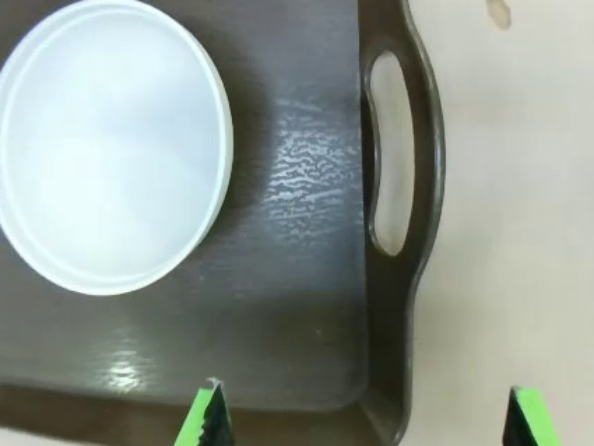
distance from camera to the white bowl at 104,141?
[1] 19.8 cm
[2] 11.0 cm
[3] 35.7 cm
[1]
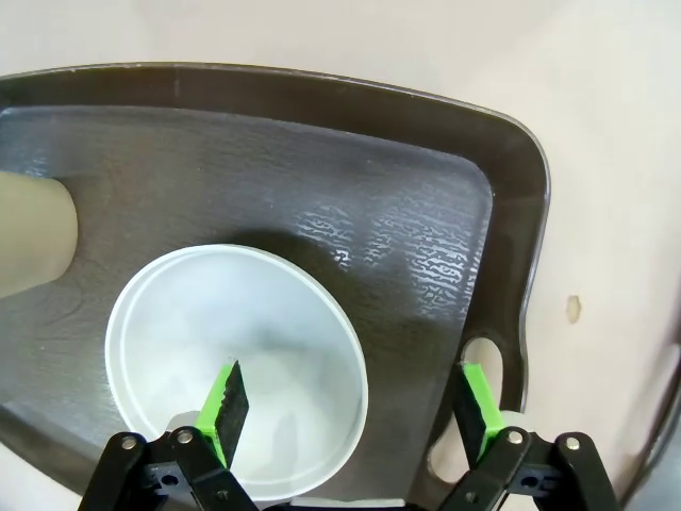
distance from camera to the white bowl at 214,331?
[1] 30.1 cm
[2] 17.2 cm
[2]
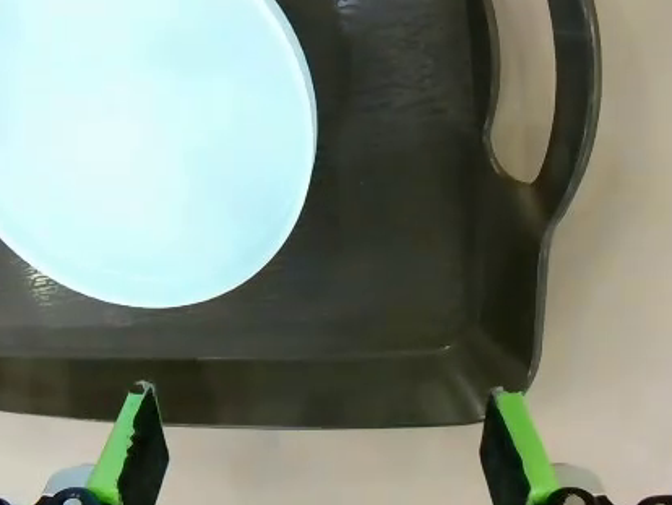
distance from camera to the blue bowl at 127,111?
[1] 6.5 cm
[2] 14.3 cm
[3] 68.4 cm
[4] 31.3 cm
[2]
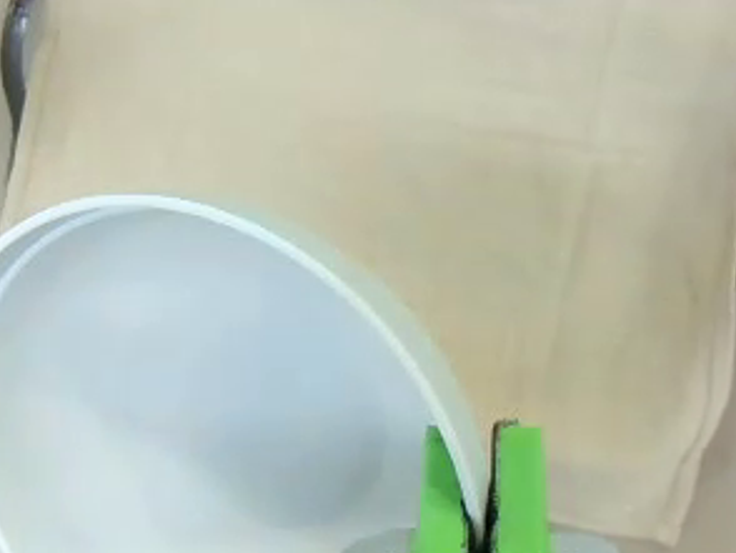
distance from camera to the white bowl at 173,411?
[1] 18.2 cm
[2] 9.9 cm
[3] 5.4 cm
[1]
